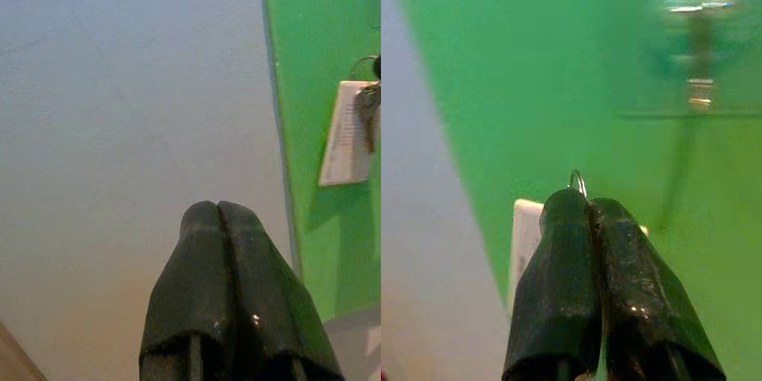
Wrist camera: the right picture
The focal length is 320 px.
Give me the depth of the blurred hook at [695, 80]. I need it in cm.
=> 10 cm
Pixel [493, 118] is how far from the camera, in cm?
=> 14 cm
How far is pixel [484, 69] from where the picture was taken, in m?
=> 0.12 m
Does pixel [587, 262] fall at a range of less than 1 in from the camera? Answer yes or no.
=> no
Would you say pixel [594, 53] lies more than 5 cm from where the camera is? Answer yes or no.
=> yes
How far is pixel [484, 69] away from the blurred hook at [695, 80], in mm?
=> 78 mm
